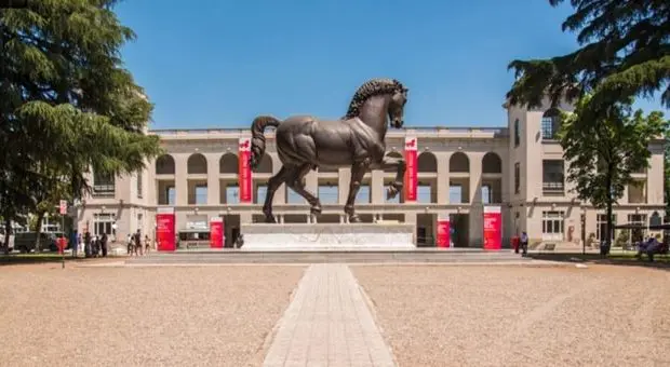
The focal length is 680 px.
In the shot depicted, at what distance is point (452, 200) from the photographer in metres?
64.6

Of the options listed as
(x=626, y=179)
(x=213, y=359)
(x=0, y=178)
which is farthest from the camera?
(x=626, y=179)

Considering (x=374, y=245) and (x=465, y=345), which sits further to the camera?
(x=374, y=245)

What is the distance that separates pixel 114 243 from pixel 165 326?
167 ft

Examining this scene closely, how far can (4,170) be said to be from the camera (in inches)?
1045

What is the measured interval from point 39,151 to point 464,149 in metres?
45.3

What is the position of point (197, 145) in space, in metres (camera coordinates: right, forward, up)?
(-12.83, 63.28, 3.57)

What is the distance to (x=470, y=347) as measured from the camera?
7164 mm

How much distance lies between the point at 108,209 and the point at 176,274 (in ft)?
145

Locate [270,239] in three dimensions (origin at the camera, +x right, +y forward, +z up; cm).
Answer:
(-208, 2198, -180)

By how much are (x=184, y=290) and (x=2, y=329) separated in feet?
15.6

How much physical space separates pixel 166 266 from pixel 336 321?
44.2 feet

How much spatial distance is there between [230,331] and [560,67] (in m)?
21.9

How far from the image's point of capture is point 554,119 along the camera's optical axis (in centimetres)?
5834

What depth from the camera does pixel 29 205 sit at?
28.0 metres

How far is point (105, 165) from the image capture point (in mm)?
25812

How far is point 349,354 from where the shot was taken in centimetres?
651

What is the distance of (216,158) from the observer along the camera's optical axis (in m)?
63.0

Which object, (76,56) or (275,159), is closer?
(76,56)

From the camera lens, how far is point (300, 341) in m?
7.14

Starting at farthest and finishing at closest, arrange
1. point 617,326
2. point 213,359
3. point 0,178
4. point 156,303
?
point 0,178 → point 156,303 → point 617,326 → point 213,359

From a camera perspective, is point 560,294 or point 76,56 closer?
point 560,294

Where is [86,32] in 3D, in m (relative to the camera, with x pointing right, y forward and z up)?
(-8.78, 24.08, 5.34)
